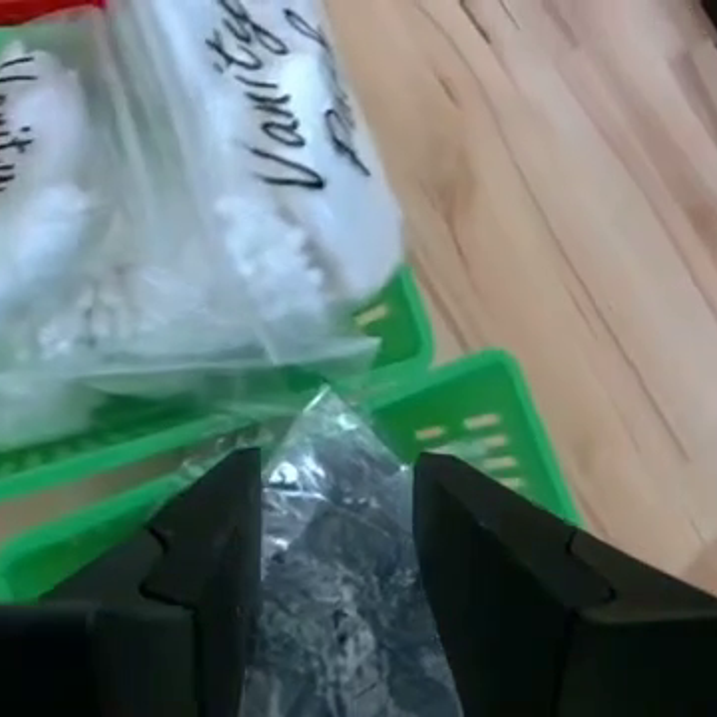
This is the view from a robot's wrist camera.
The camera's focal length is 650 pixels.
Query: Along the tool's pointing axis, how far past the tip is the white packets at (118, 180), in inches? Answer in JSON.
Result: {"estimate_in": 1.6}
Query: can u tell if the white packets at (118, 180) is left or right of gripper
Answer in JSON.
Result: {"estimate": "left"}
